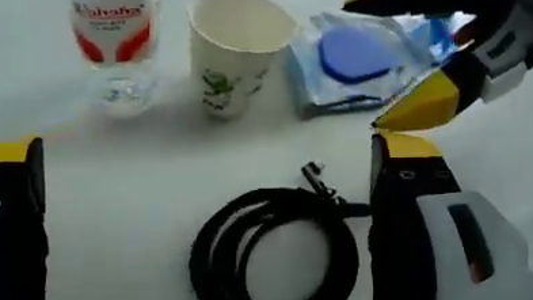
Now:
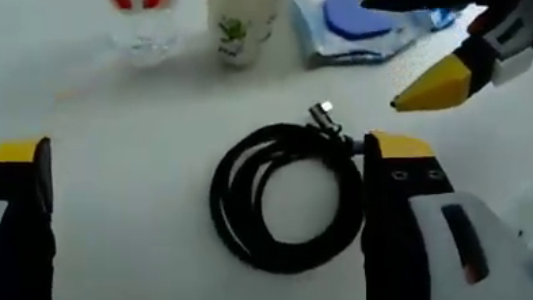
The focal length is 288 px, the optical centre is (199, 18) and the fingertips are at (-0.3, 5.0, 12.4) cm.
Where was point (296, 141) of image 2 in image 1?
[286, 205]
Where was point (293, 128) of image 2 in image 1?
[284, 191]
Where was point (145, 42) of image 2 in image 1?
[123, 92]
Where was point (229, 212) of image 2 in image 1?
[209, 280]
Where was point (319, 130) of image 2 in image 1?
[311, 194]
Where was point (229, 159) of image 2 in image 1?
[214, 223]
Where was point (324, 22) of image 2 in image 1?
[320, 65]
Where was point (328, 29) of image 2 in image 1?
[324, 73]
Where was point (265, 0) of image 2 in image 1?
[254, 55]
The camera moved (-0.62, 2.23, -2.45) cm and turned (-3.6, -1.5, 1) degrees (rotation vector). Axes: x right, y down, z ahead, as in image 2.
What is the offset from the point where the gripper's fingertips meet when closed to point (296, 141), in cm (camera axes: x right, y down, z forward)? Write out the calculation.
In image 1: (286, 205)
Lens distortion: too large to triangulate
Depth by eye ≈ 18.3 cm
Right of the camera ≈ 6.9 cm
Down from the camera ≈ 8.8 cm
From the fingertips = (right, down, depth) - fingertips = (6.9, 8.8, 18.3) - (-0.3, 5.0, 12.4) = (7.2, 3.8, 5.9) cm
Between the fingers? no
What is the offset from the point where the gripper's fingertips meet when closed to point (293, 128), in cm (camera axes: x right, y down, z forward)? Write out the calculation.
In image 1: (284, 191)
Lens distortion: too large to triangulate
Depth by eye ≈ 19.1 cm
Right of the camera ≈ 6.9 cm
Down from the camera ≈ 8.0 cm
From the fingertips = (right, down, depth) - fingertips = (6.9, 8.0, 19.1) - (-0.3, 5.0, 12.4) = (7.2, 3.0, 6.7) cm
Between the fingers? no
